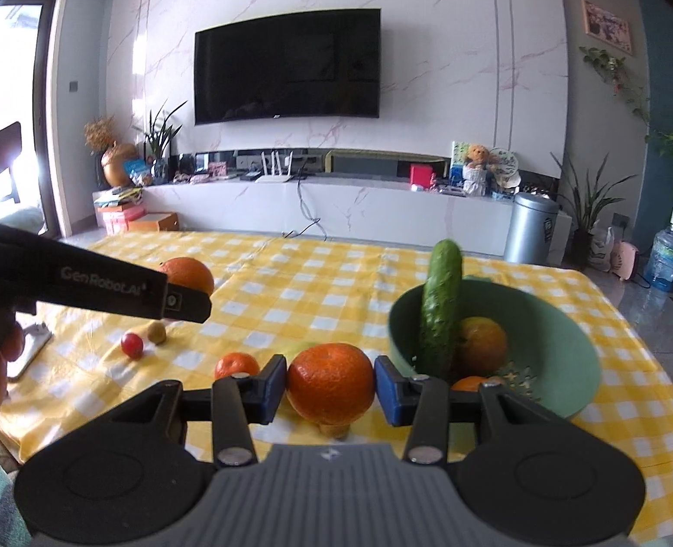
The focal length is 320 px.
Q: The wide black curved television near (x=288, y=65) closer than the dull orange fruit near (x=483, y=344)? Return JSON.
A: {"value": false}
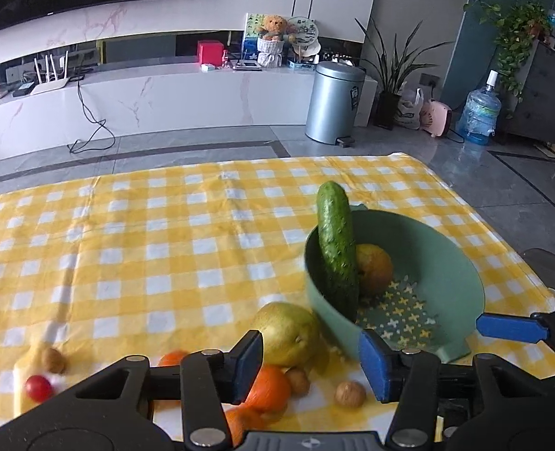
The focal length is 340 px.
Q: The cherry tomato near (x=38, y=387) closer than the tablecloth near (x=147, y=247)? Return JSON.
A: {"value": true}
